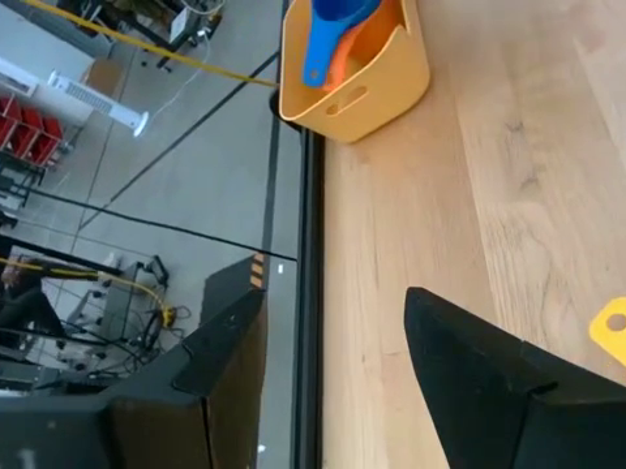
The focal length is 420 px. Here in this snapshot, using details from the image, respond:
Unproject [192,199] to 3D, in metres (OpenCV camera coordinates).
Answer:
(-0.798, -0.228, 2.765)

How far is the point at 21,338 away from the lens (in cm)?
228.7

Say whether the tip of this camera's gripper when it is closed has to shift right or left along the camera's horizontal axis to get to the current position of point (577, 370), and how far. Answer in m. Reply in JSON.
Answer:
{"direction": "right", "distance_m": 0.034}

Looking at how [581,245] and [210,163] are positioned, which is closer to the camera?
[581,245]

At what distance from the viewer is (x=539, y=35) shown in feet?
1.112

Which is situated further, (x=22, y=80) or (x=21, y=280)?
(x=22, y=80)

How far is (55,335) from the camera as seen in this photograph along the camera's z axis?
2.398 meters

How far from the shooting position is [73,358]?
256.1 cm

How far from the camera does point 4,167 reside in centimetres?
517.5

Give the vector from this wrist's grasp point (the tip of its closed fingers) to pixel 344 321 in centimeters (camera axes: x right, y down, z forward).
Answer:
(2.2, 5.7, 26.8)

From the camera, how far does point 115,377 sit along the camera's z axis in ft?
7.337

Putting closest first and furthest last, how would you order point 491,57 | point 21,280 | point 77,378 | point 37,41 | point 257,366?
point 257,366
point 491,57
point 77,378
point 21,280
point 37,41

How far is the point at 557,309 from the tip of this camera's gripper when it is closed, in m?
0.209

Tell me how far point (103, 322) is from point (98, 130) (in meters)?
3.416

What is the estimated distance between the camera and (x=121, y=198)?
388.1 centimetres

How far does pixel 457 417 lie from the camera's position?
7.9cm

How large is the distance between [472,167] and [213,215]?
224.8cm

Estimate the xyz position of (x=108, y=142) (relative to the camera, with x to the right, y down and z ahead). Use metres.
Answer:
(-2.412, -1.086, 4.899)

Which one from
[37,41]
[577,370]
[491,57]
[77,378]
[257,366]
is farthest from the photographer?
[37,41]

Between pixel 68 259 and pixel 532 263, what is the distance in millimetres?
3021

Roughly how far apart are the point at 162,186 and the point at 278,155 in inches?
57.72

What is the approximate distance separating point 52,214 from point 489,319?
609.2 cm

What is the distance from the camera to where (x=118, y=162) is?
14.523 ft

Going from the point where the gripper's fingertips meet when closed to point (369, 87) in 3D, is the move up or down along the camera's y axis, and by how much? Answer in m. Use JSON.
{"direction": "up", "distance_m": 0.150}

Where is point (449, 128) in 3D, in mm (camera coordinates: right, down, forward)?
(118, -92, 370)

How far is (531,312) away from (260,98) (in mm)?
2530

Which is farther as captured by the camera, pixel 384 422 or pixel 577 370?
pixel 384 422
